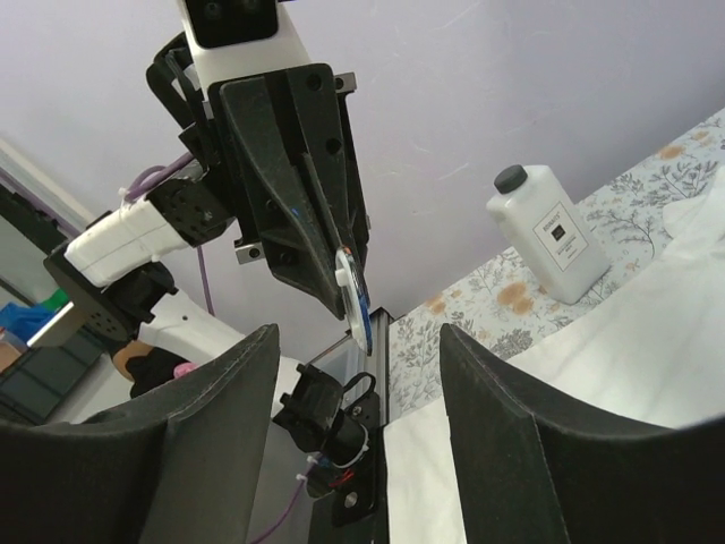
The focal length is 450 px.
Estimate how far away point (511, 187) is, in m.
0.492
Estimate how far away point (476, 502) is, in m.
0.100
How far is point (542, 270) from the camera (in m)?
0.530
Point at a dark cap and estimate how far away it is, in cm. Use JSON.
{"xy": [512, 178], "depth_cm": 49.0}
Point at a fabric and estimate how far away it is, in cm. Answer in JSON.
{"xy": [640, 357], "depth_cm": 42.5}
